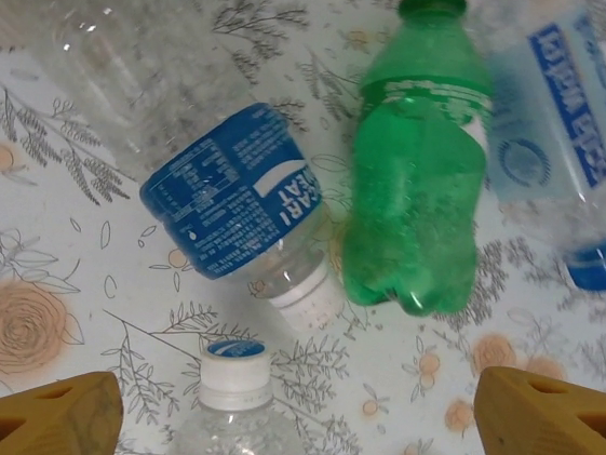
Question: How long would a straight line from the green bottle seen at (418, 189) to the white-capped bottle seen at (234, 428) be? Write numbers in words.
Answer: Twelve centimetres

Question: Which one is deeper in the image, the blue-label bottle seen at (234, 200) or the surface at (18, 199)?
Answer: The surface at (18, 199)

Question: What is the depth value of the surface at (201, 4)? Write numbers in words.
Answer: Twenty-one centimetres

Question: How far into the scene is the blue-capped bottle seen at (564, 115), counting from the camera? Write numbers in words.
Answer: Nineteen centimetres

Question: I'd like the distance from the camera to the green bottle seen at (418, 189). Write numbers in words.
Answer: Eighteen centimetres

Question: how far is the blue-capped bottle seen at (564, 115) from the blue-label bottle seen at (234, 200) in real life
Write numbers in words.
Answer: Fifteen centimetres

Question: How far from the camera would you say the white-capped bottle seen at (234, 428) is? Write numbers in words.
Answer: Seventeen centimetres

